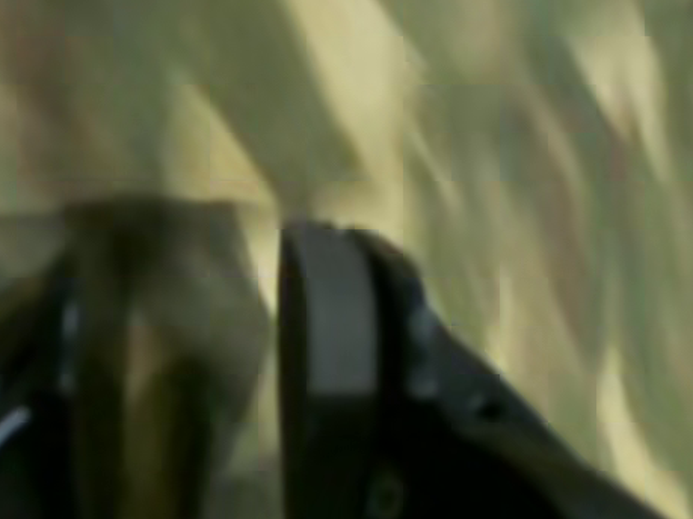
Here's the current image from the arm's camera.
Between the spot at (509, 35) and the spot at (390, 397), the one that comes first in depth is the spot at (390, 397).
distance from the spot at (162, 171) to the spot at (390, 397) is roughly 0.054 meters
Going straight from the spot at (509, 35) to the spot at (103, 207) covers 0.085 meters.
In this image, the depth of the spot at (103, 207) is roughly 0.117 meters.
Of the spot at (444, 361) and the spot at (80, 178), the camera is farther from the spot at (80, 178).
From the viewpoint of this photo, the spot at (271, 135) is 0.133 meters away.
